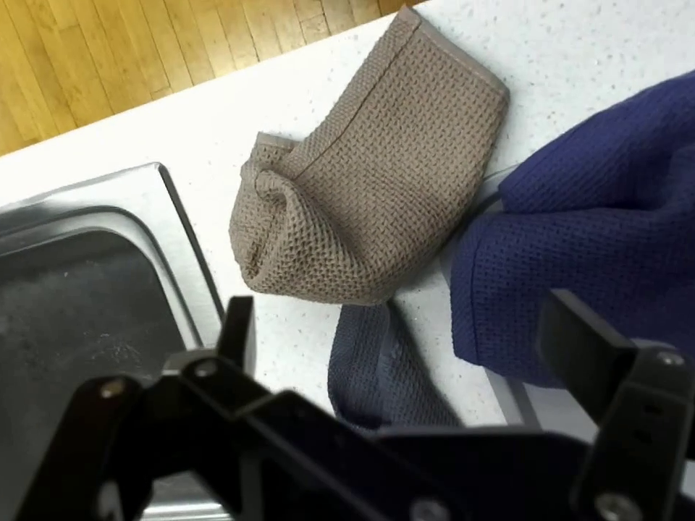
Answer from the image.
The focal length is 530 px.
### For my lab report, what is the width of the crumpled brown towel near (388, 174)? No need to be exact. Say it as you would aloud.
Twelve centimetres

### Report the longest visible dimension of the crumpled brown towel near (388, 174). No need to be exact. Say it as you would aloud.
Twenty centimetres

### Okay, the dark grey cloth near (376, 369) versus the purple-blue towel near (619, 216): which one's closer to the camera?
The purple-blue towel

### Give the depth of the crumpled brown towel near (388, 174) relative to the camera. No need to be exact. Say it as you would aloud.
Thirty-five centimetres

